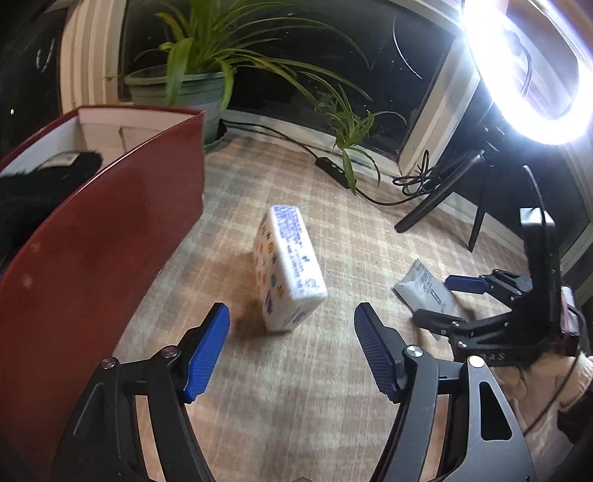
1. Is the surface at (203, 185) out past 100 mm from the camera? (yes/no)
Yes.
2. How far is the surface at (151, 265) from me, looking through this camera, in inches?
5.6 in.
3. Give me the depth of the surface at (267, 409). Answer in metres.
0.116 m.
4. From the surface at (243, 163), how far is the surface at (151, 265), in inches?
7.6 in.
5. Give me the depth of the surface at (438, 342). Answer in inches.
6.9 in.
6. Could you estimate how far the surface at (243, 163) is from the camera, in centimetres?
28.5 cm.
